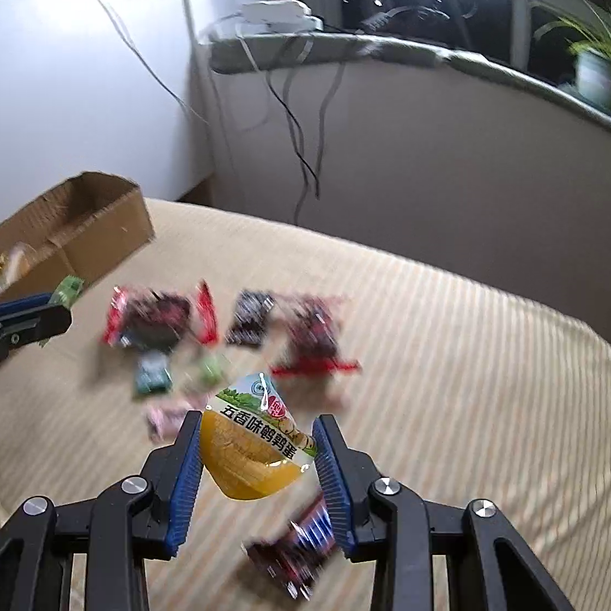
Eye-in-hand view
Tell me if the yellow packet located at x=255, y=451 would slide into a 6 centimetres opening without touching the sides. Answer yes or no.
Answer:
yes
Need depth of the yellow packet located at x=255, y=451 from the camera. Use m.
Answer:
0.105 metres
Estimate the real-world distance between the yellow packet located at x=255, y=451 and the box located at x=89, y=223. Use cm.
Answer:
25.8 centimetres
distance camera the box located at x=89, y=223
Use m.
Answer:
0.263 metres
